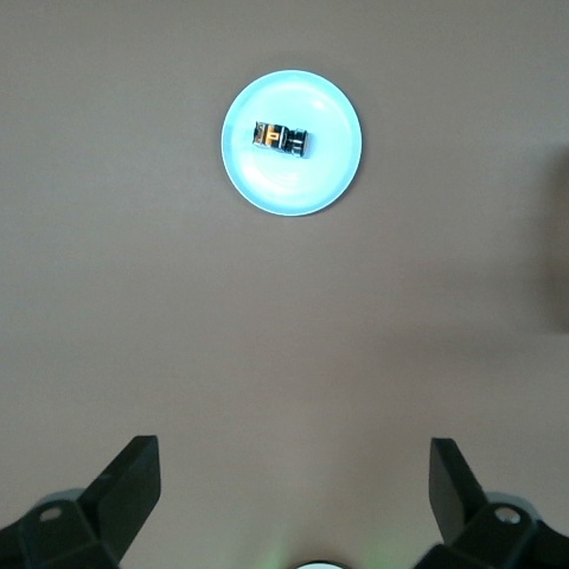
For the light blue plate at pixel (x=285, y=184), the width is 7.2 in.
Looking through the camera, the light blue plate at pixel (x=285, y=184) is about 24.4 in away.
